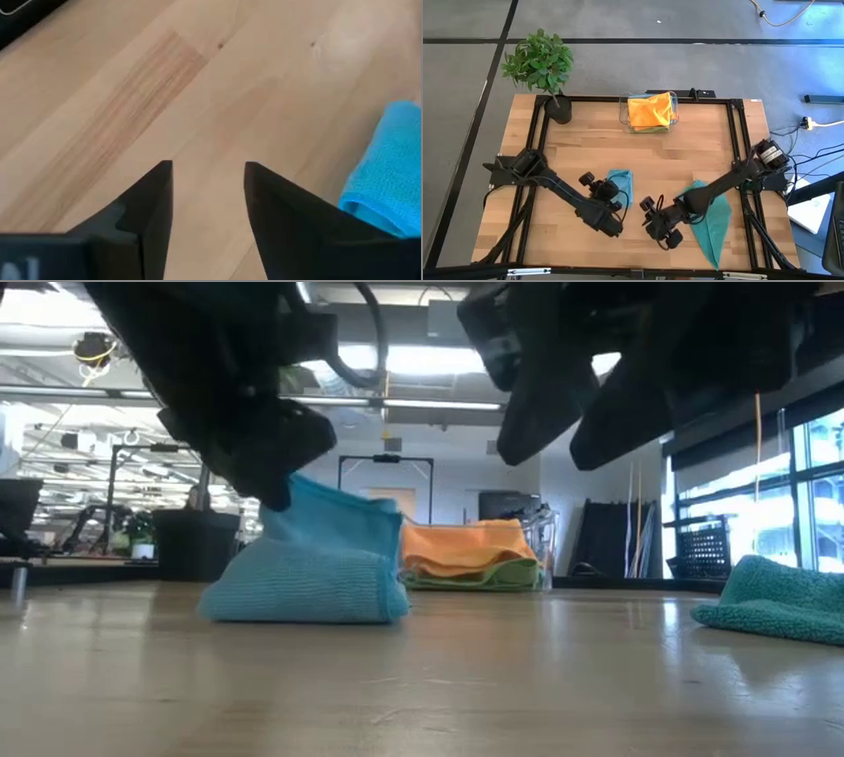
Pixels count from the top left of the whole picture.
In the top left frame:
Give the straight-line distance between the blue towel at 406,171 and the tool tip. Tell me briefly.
My estimate: 141 millimetres.
